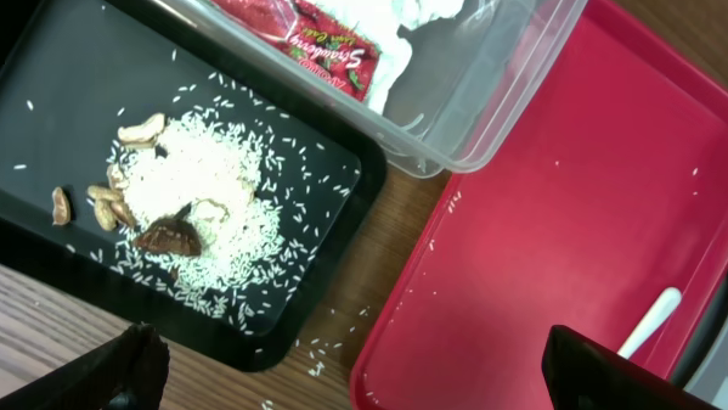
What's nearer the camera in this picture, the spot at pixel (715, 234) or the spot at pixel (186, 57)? spot at pixel (186, 57)
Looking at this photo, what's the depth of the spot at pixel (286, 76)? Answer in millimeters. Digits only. 274
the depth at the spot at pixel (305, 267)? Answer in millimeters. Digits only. 312
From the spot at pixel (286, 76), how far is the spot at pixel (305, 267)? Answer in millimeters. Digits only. 144
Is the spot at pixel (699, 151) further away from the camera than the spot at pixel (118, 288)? Yes.
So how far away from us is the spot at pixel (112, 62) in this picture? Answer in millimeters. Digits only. 269
